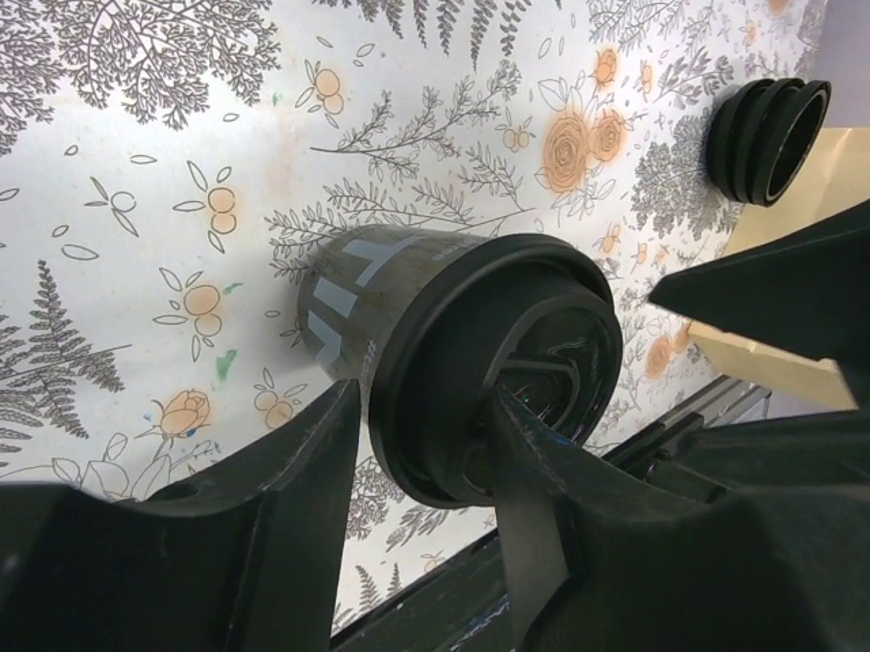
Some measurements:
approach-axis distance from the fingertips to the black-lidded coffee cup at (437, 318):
0.3 in.
